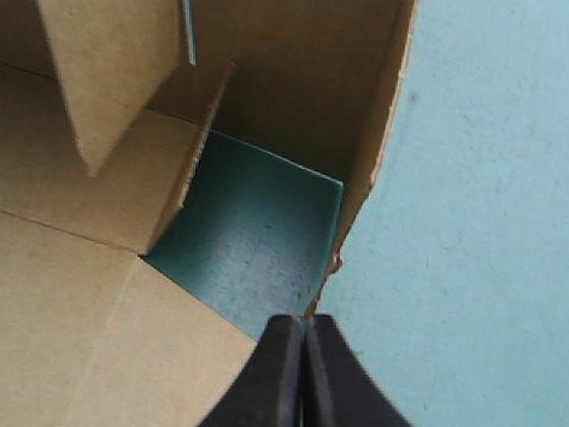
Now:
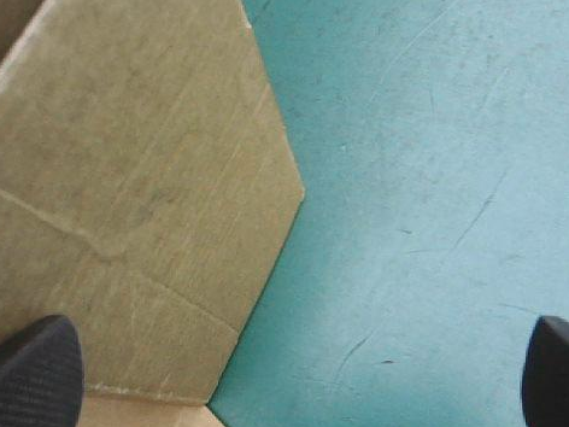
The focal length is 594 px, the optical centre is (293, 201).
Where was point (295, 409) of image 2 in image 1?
[212, 260]
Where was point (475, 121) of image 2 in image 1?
hidden
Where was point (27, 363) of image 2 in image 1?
on the gripper
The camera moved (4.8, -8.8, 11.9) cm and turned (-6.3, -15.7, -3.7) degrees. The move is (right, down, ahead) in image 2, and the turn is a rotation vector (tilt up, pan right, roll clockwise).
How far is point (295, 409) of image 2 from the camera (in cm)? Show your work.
Same point in image 1: (212, 260)
Lens distortion: small
With the camera's turn undone = (212, 260) rotated by (6.3, 15.7, 3.7) degrees = (374, 194)
Shift in y = 194 - 409 = -215 px
Pixels from centre = 194 - 201 = -7 px
Depth = (focal length * move down - pixels from centre * move ahead) / shift = (594 * (-8.8) - (-7) * 11.9) / (-215) = (-5227.2 - (-83.3)) / (-215) = -5143.9 / (-215) = 23.9 cm
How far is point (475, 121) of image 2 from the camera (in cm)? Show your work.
Same point in image 1: hidden, so can't triangulate
Depth by eye: about 27.3 cm
